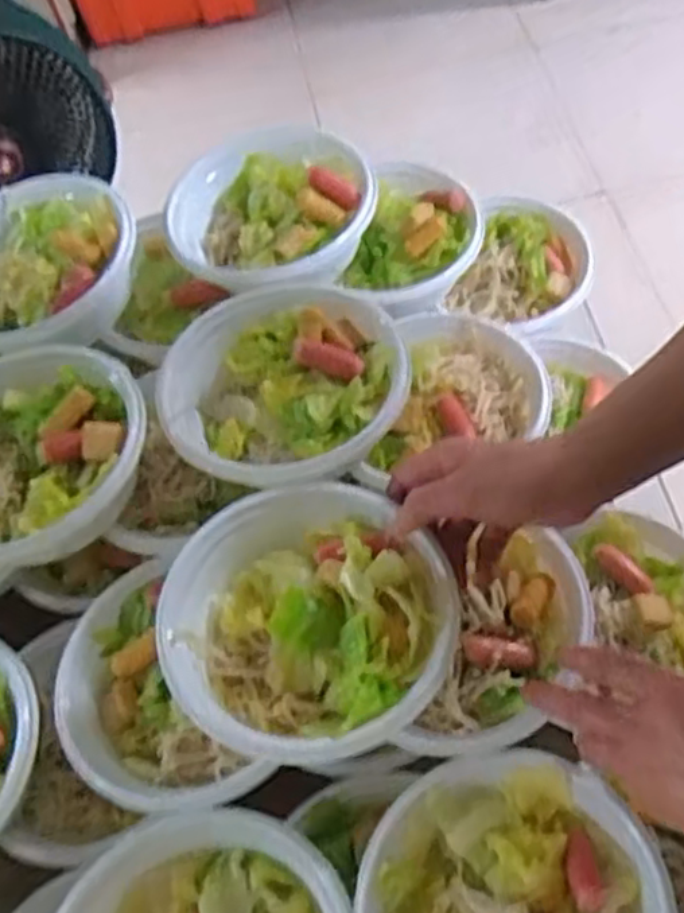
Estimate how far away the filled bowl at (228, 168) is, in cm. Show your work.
Edges: (163, 210), (375, 210)
Actual size ≈ 17.1 cm
Apparent size = 375 - 163 = 212 px
Focal length ≈ 890 px
Depth = focal length * actual size / apparent size = 890 * 17.1 / 212 = 71.8 cm
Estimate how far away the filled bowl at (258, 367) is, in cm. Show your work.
Edges: (154, 387), (410, 387)
Actual size ≈ 18.4 cm
Apparent size = 410 - 154 = 256 px
Depth = focal length * actual size / apparent size = 890 * 18.4 / 256 = 64.0 cm
